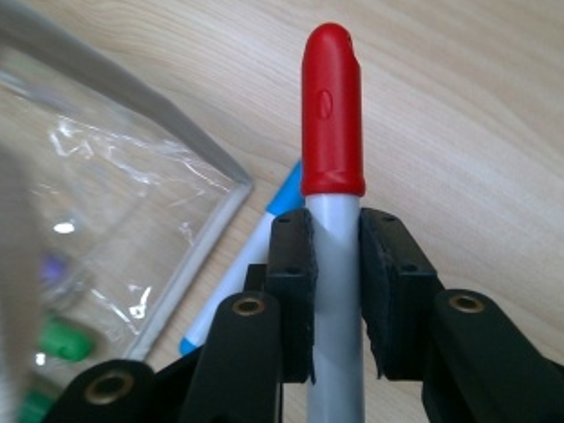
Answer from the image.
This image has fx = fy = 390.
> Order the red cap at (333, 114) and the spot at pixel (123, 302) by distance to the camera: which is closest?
the red cap at (333, 114)
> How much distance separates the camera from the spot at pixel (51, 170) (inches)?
Maybe 10.1 inches.
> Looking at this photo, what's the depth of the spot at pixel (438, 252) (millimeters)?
Looks like 219 millimeters.
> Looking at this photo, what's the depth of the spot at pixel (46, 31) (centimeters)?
Somewhere near 9.3 centimeters.
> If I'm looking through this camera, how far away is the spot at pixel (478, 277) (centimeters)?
About 21.3 centimeters from the camera.
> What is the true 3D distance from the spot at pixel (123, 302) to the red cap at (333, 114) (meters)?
Looks like 0.189 meters.
